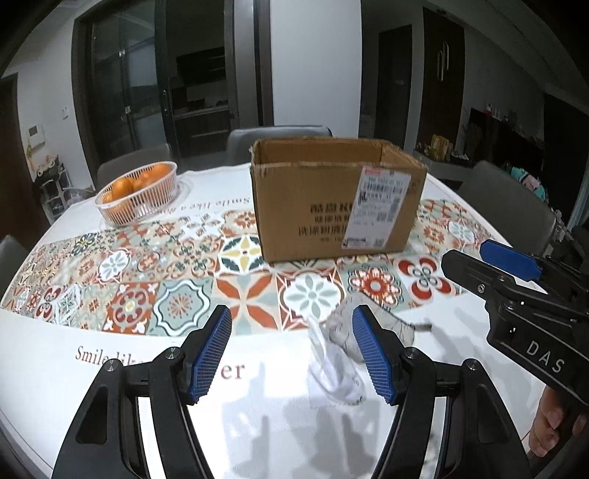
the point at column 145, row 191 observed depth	0.413 m
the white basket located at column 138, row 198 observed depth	0.410 m
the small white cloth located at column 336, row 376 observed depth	0.179 m
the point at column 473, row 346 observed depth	0.204 m
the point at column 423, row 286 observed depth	0.289 m
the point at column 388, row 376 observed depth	0.066 m
